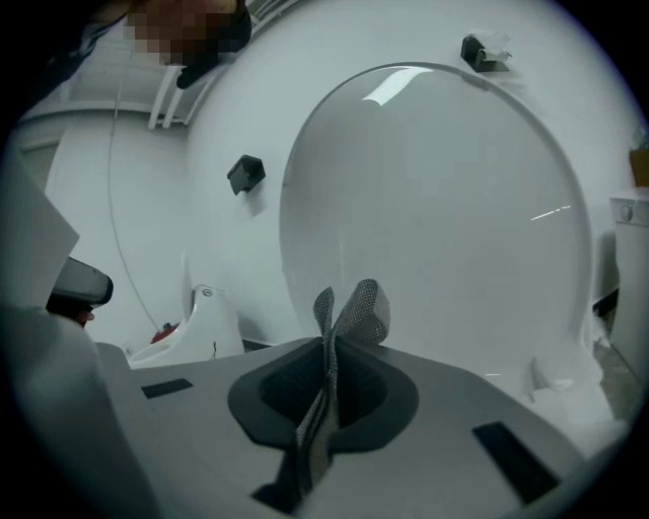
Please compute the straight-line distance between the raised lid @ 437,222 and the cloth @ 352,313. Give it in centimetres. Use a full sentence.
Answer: A straight line from the raised lid @ 437,222 to the cloth @ 352,313 would be 11.6 cm long.
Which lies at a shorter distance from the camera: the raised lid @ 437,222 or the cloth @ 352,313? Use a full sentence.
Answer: From the camera's viewpoint, the closer of the raised lid @ 437,222 and the cloth @ 352,313 is the cloth.
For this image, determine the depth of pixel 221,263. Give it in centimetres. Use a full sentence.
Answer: Looking through the camera, pixel 221,263 is about 112.6 cm away.
